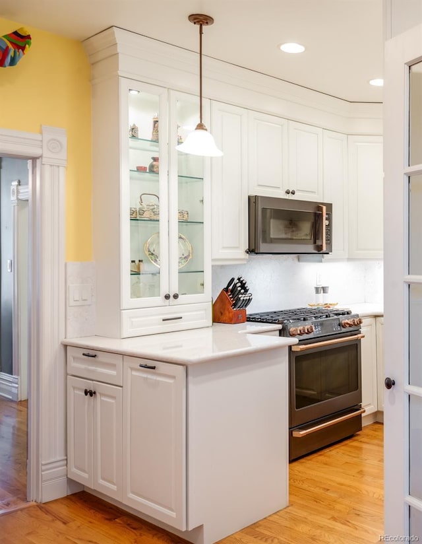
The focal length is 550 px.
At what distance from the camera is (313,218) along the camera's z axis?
4.26 m

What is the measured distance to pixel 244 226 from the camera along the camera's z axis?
12.4 feet

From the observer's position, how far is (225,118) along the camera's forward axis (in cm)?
363

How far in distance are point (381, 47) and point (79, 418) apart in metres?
2.82

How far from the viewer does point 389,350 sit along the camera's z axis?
2.04 meters

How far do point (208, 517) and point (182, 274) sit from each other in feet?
4.63

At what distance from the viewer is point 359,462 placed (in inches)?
141

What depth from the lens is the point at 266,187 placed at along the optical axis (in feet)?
12.9

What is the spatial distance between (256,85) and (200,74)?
34.3 inches

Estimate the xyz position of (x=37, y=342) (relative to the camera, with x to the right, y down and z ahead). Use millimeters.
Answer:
(-966, 394, 3068)

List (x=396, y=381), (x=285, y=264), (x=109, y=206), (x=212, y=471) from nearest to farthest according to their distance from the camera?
1. (x=396, y=381)
2. (x=212, y=471)
3. (x=109, y=206)
4. (x=285, y=264)

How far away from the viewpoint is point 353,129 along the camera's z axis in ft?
15.3

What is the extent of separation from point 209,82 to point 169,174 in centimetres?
71

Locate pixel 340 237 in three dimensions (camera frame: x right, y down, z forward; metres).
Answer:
(1.08, -0.29, 4.60)

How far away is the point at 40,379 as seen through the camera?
10.0 feet

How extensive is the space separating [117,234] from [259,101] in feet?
4.92

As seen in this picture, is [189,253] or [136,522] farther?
[189,253]

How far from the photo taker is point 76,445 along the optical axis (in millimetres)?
3057

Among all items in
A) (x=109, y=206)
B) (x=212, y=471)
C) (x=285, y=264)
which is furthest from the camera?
(x=285, y=264)

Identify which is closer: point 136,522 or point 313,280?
point 136,522

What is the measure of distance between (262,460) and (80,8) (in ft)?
8.12

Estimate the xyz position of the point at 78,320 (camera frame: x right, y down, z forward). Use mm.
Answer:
(-763, 280, 3186)

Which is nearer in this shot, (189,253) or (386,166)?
(386,166)
